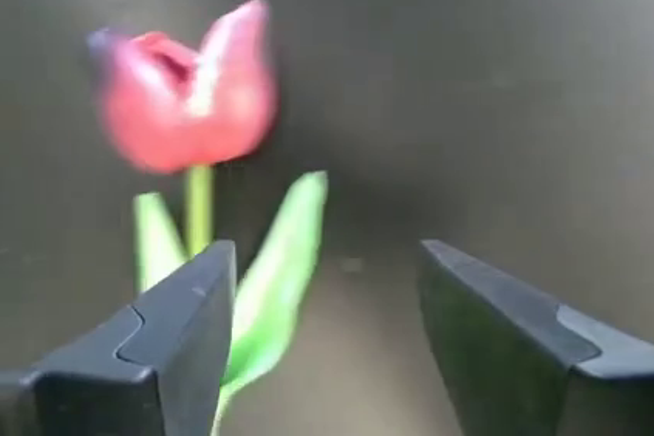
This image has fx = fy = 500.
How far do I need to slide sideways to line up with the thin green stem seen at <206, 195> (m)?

left: 0.04 metres

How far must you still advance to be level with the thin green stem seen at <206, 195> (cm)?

5 centimetres

